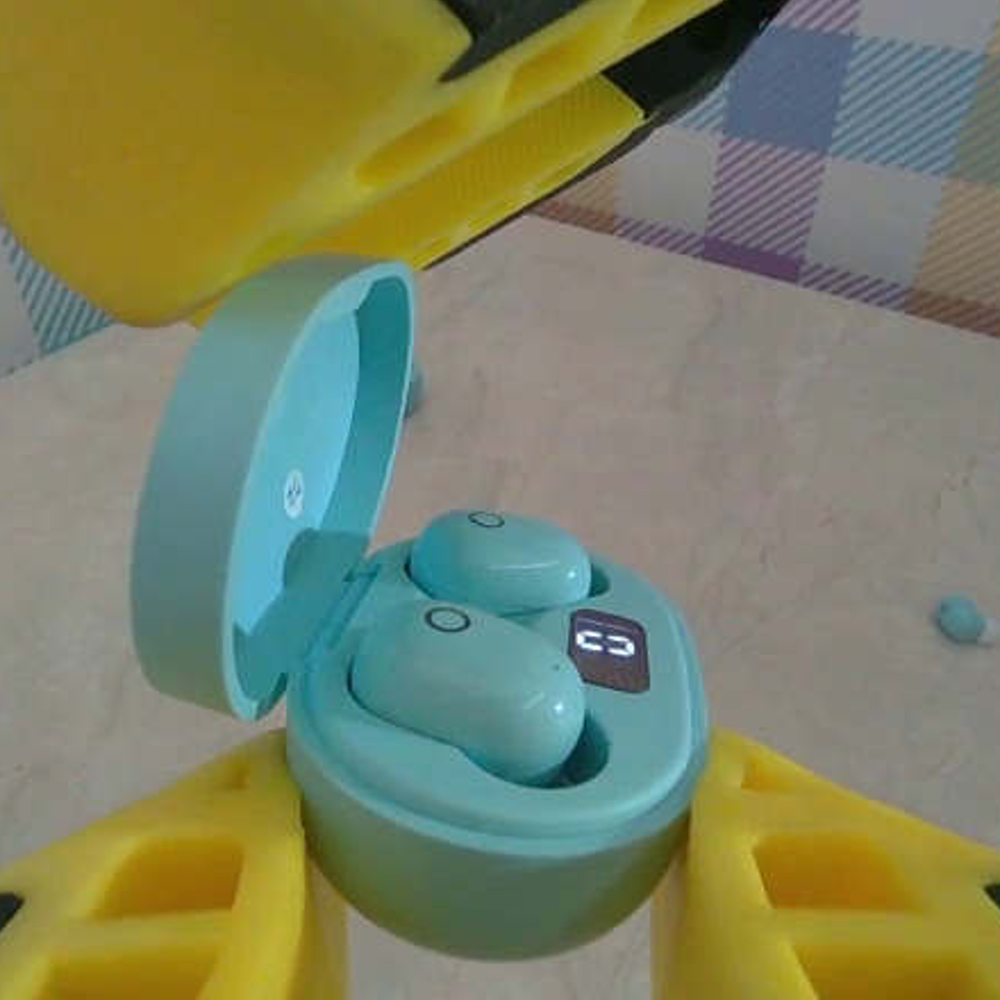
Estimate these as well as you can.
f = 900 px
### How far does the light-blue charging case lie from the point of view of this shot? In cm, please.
9.2 cm

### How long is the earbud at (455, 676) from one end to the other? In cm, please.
2.1 cm

